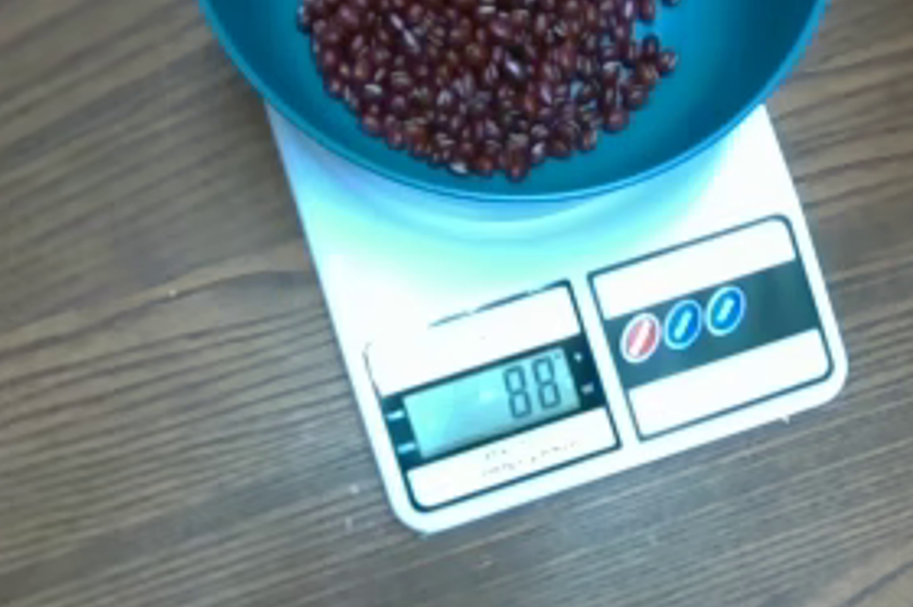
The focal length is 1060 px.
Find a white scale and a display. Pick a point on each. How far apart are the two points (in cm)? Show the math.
White scale: at (585, 334), depth ≈ 33.3 cm
Display: at (513, 393), depth ≈ 33.1 cm
Gap in the image plane ≈ 2.9 cm
Depth gap = 33.3 - 33.1 = 0.2 cm
Total distance = sqrt(gap in the image plane^2 + depth gap^2) = sqrt(2.9^2 + 0.2^2) = 2.9 cm
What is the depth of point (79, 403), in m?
0.341
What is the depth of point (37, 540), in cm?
33.5
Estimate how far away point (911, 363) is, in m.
0.358
